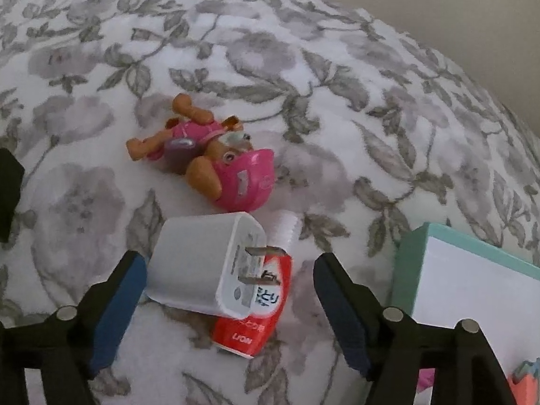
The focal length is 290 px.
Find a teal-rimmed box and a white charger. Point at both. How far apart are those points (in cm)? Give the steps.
Teal-rimmed box: pixel (409, 263), depth ≈ 12.8 cm
White charger: pixel (207, 261), depth ≈ 10.4 cm
Offset in the image plane ≈ 10.5 cm
Depth offset = 12.8 − 10.4 = 2.4 cm
Straight-line distance = √(offset in the image plane² + depth offset²) = √(10.5² + 2.4²) = 10.8 cm
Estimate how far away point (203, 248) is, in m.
0.108
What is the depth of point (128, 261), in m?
0.096
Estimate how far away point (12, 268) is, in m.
0.126
